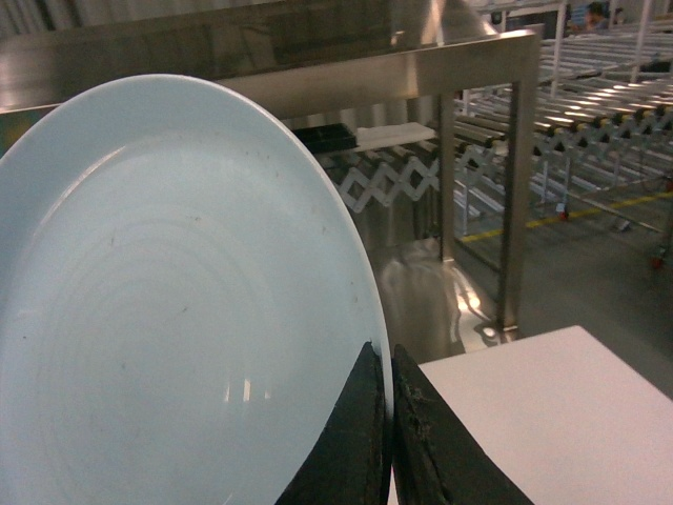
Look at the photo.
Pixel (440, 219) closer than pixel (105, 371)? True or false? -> False.
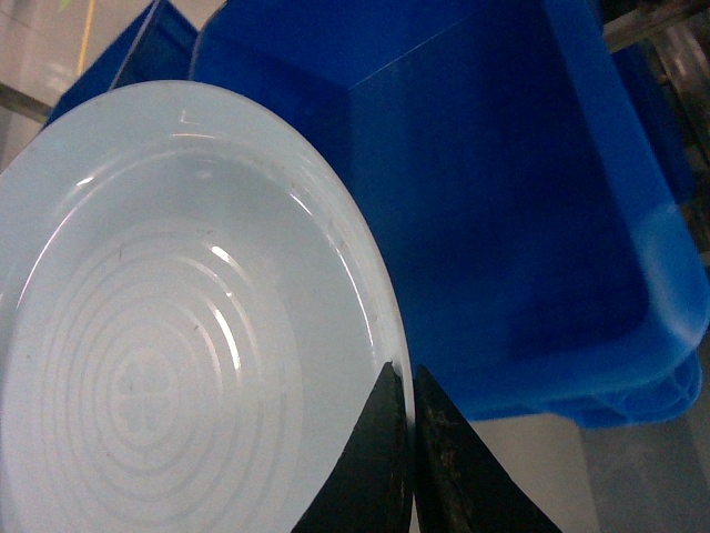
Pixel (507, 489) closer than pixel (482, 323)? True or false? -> True.
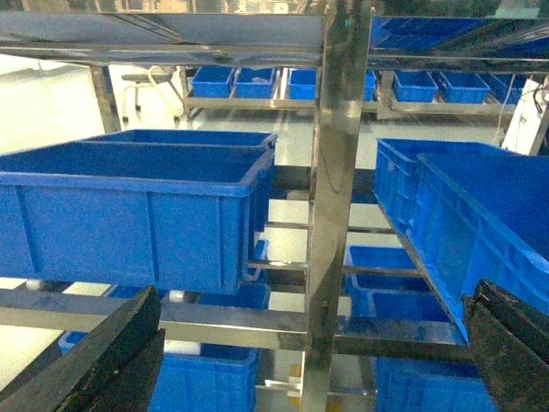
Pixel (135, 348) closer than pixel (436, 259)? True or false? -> True.
